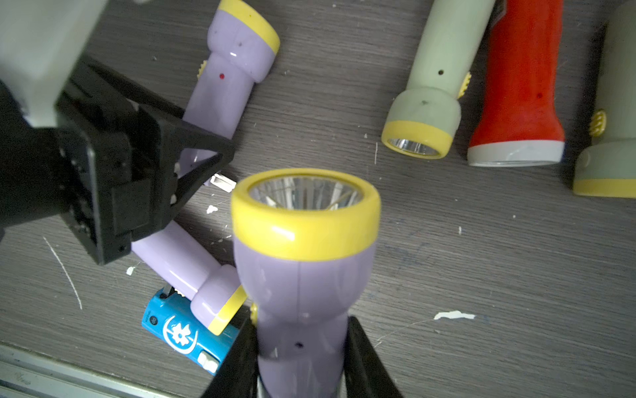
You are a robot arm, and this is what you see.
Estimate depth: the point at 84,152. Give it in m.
I'd say 0.092 meters.

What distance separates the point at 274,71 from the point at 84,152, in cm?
About 14.0 centimeters.

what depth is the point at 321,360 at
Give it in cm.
About 7.3 centimeters.

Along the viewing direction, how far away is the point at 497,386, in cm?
Maybe 19.7 centimeters.

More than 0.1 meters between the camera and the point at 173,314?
yep

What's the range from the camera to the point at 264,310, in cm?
It's 7.0 centimeters away.

